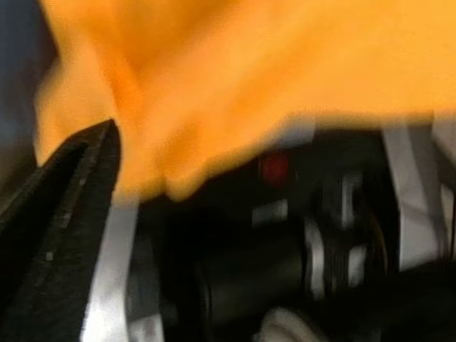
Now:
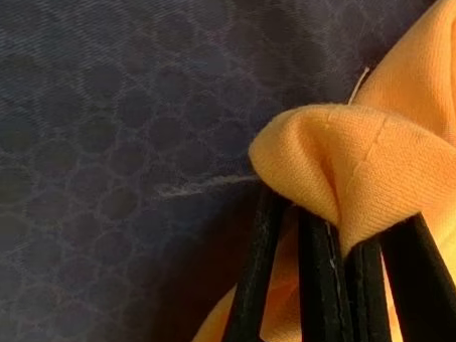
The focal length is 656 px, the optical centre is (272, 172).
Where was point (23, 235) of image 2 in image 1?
out of view
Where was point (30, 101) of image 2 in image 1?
out of view
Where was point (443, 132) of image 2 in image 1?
out of view
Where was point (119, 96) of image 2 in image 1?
out of view
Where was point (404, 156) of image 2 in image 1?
out of view
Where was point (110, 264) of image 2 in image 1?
out of view
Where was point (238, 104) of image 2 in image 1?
out of view
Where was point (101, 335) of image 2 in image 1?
out of view
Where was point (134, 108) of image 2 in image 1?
out of view
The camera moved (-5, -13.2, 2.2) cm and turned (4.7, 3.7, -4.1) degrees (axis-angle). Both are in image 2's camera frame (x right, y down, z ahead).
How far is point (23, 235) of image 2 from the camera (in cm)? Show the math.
Same point in image 1: out of view, so can't triangulate
Depth by eye ~ 10.8 cm
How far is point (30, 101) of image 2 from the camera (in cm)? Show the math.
Same point in image 1: out of view, so can't triangulate
Depth by eye ~ 10.2 cm
